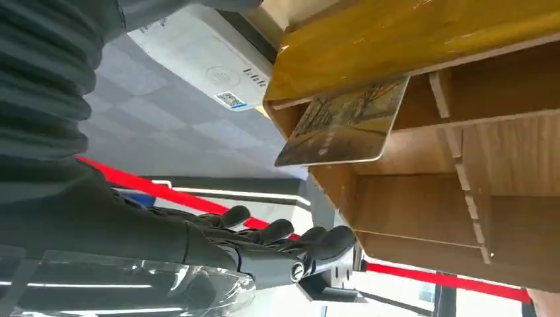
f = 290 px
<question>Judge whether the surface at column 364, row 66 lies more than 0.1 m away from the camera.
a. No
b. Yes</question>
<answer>b</answer>
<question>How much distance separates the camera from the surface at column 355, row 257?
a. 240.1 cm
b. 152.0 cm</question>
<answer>b</answer>
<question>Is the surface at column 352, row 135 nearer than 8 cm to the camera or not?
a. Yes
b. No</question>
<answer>b</answer>
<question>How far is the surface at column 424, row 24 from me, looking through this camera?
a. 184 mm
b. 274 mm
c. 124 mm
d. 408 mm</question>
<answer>c</answer>
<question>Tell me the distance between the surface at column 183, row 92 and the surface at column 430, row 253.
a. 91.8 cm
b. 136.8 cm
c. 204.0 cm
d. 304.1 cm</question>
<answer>c</answer>
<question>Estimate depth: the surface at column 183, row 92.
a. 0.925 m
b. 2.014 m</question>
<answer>b</answer>
